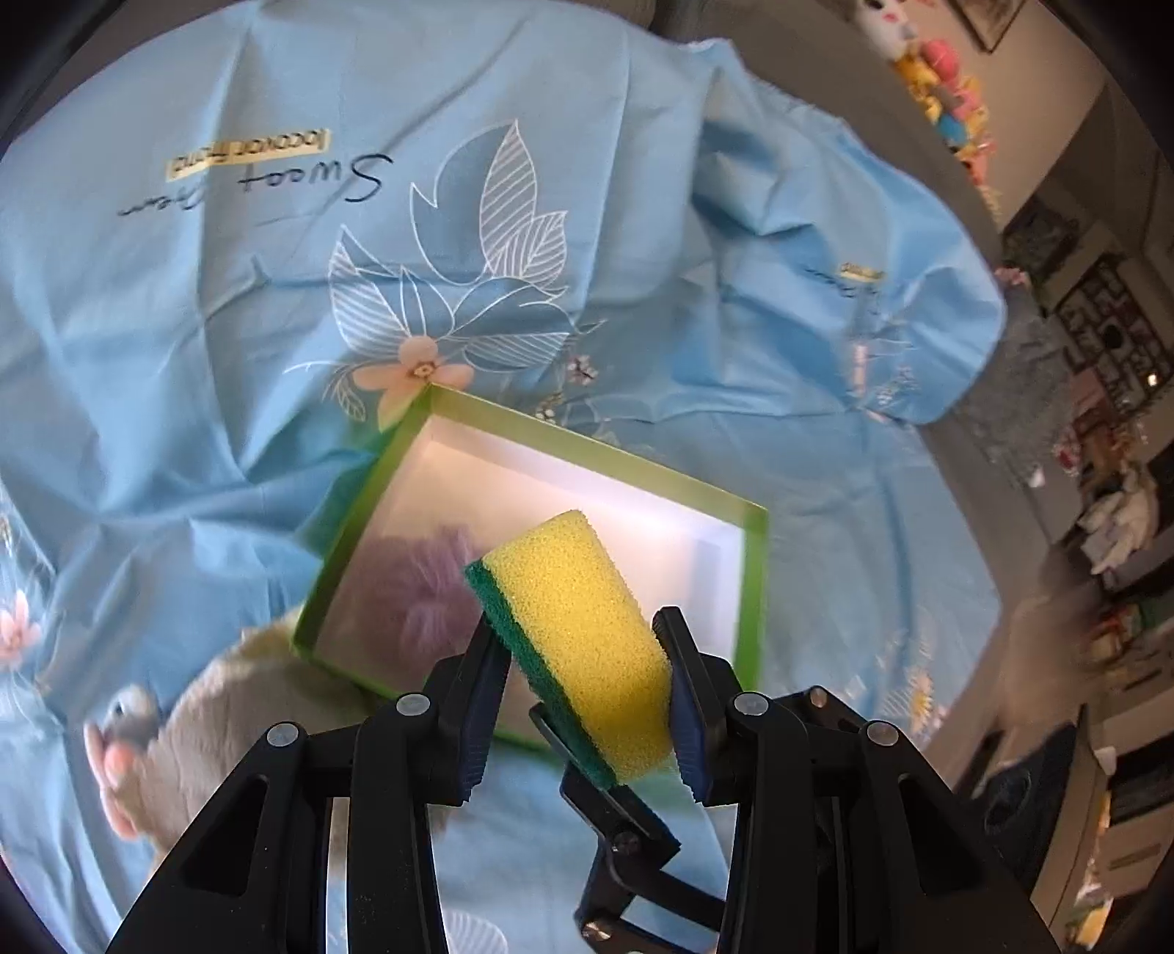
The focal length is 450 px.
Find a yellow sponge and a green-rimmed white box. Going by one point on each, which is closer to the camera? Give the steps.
Yellow sponge: at (580, 610), depth ≈ 9.8 cm
Green-rimmed white box: at (756, 588), depth ≈ 30.1 cm
Comparison: 9.8 < 30.1
Answer: yellow sponge
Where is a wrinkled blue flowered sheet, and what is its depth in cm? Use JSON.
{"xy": [221, 294], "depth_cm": 17.1}
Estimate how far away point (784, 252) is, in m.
0.347
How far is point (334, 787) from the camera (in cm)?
6.1
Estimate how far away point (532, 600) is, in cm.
9.7
